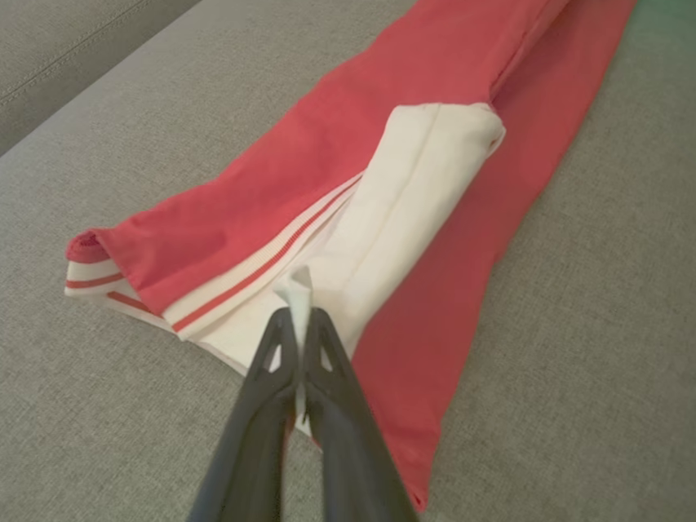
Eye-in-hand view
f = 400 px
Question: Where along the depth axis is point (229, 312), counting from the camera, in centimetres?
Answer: 15.9 cm

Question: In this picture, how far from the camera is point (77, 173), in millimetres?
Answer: 232 mm

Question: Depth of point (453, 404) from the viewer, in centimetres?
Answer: 17.2 cm

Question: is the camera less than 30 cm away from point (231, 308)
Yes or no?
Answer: yes

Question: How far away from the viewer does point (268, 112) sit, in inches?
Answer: 9.9 in

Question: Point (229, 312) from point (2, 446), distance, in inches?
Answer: 4.7 in

